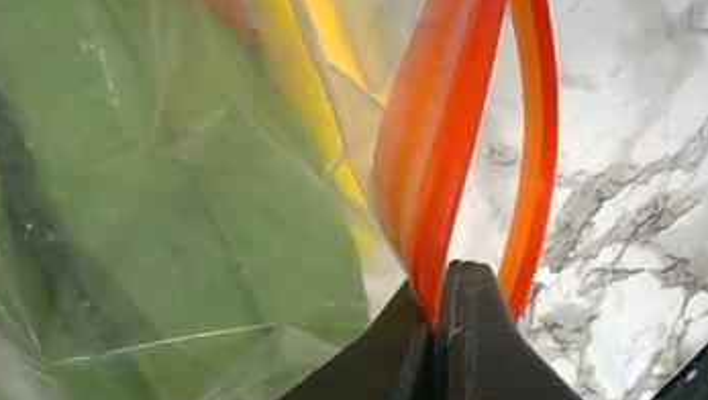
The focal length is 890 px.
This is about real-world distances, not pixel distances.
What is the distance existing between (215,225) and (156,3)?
5.9cm

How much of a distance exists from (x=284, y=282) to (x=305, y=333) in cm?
1.5

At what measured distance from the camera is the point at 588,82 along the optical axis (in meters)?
0.352

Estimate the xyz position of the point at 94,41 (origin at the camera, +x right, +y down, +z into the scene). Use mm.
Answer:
(-62, -39, 227)

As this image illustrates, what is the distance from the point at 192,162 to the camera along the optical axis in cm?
23.5

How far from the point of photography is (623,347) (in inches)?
13.94

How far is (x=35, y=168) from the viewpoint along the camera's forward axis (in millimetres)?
223

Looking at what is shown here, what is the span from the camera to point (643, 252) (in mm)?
359

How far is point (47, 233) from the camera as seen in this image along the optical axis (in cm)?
22.5

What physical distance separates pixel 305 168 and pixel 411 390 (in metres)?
0.157

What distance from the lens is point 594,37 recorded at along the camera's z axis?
35.4 centimetres

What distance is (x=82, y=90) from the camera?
0.742ft

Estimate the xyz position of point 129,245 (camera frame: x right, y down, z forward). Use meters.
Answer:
(-0.054, 0.011, 0.231)

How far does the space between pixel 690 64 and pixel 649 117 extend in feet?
0.114

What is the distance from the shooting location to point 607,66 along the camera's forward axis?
0.355 metres

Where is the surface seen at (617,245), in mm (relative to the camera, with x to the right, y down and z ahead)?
(109, 19, 355)
